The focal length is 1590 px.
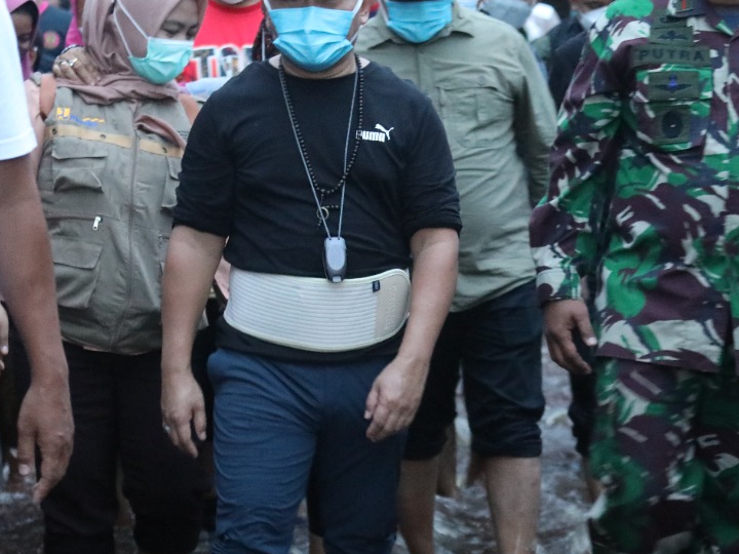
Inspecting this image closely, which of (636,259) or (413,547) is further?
(413,547)

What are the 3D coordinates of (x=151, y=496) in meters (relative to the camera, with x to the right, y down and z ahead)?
(-0.66, 0.67, 4.88)

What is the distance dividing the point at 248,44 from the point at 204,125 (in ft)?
7.25

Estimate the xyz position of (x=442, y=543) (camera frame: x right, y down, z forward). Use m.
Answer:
(0.29, 1.06, 6.34)

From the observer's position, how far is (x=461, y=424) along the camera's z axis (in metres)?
8.66

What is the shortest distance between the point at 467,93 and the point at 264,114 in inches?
58.0

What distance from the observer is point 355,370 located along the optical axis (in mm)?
4221

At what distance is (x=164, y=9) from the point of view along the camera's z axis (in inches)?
192

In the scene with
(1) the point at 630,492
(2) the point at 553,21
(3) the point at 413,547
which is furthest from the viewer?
(2) the point at 553,21

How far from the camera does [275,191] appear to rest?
419 centimetres

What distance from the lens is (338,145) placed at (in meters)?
4.22

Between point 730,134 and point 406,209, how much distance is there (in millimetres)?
884

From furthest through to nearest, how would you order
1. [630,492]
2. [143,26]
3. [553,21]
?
[553,21], [143,26], [630,492]

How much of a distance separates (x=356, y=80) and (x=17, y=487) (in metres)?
3.49

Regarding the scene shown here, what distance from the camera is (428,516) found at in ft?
18.9

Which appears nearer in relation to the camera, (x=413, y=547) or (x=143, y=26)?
(x=143, y=26)

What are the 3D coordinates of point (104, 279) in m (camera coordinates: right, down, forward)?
(-0.78, 0.01, 4.68)

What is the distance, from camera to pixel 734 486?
13.7 ft

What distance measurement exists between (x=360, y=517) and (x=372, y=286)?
0.62 metres

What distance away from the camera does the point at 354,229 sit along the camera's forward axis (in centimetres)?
422

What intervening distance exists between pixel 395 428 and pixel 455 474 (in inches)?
121

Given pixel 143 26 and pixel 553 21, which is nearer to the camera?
pixel 143 26

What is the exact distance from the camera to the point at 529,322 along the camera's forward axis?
5533 mm
